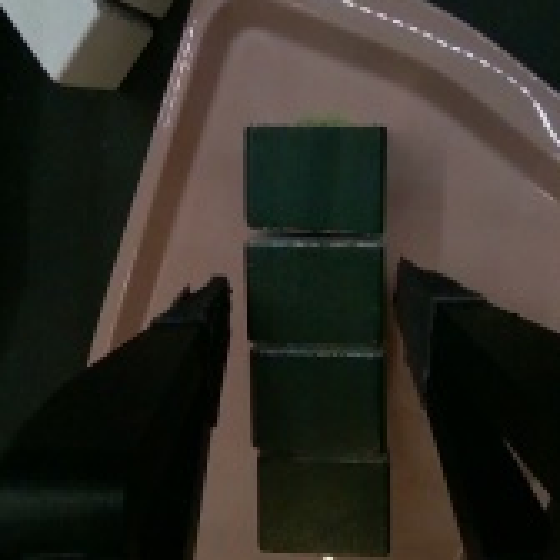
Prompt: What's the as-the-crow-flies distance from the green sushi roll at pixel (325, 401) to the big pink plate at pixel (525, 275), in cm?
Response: approximately 8 centimeters

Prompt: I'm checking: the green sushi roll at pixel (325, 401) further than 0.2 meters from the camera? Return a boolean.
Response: false

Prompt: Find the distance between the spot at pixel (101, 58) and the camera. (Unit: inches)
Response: approximately 6 inches

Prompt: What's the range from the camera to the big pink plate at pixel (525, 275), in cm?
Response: approximately 17 centimeters

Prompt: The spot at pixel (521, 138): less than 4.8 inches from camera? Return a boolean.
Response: false

